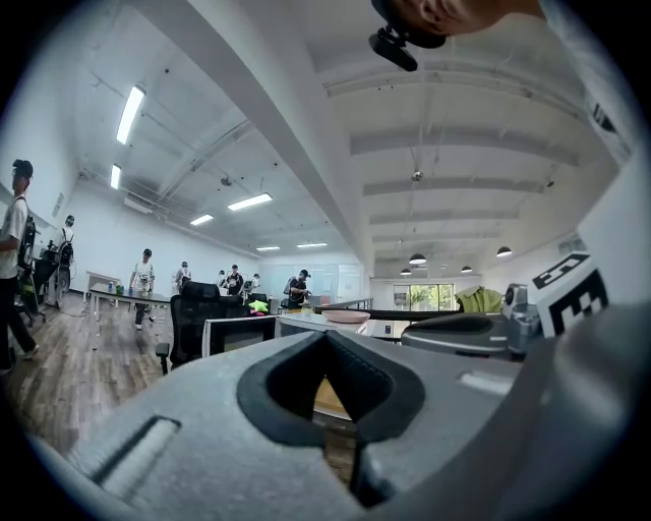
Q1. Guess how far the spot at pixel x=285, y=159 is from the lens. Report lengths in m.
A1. 1.102 m from the camera.

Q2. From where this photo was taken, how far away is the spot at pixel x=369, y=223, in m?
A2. 4.582 m.

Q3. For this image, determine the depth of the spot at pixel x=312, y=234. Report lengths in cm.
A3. Maybe 573.3 cm.

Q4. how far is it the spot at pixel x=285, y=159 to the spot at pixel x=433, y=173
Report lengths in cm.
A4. Around 315.9 cm, point to point.

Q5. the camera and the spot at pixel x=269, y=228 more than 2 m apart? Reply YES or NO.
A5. YES

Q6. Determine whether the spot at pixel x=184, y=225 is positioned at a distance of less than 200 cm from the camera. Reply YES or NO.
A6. NO

